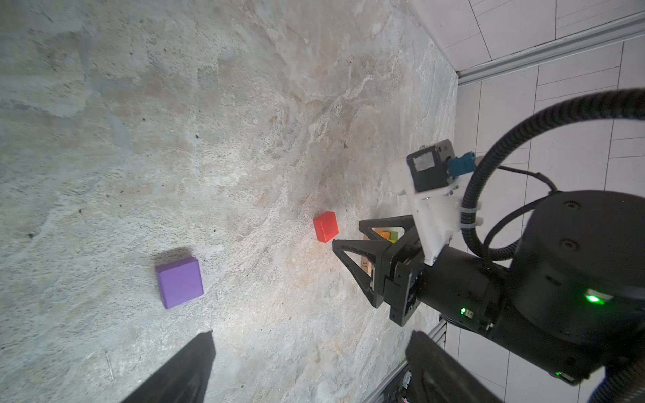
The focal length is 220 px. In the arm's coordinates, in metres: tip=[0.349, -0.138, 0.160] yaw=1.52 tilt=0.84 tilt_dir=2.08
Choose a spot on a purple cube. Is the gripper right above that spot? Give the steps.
Purple cube: pixel (178, 276)
Spot straight below the gripper: (197, 272)
Gap right in the picture ≈ -0.014 m
Gap up in the picture ≈ 0.000 m
Picture right, in the arm's axes = (cos(yaw), sin(yaw)) = (cos(1.52), sin(1.52)) = (0.051, 0.999)
Picture up, in the arm's axes = (-sin(yaw), cos(yaw)) = (-0.999, 0.051)
Move = gap right × picture right + gap up × picture up = -0.014 × (0.051, 0.999) + 0.000 × (-0.999, 0.051) = (-0.001, -0.014) m
Goal = tip + move = (0.349, -0.138) + (-0.001, -0.014) = (0.348, -0.152) m
Length of the move = √((-0.001)² + (-0.014)²) = 0.014 m
Lined up (within 0.02 m)? 0.014 < 0.02, so yes
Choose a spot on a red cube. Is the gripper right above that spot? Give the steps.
Red cube: pixel (326, 224)
Spot straight below the gripper: (197, 272)
Gap right in the picture ≈ 0.159 m
Gap up in the picture ≈ 0.027 m
Picture right, in the arm's axes = (cos(yaw), sin(yaw)) = (cos(1.52), sin(1.52)) = (0.051, 0.999)
Picture up, in the arm's axes = (-sin(yaw), cos(yaw)) = (-0.999, 0.051)
Move = gap right × picture right + gap up × picture up = 0.159 × (0.051, 0.999) + 0.027 × (-0.999, 0.051) = (-0.019, 0.160) m
Goal = tip + move = (0.349, -0.138) + (-0.019, 0.160) = (0.330, 0.022) m
Length of the move = √((-0.019)² + 0.160²) = 0.161 m
Lined up (within 0.02 m)? 0.161 ≥ 0.02, so no
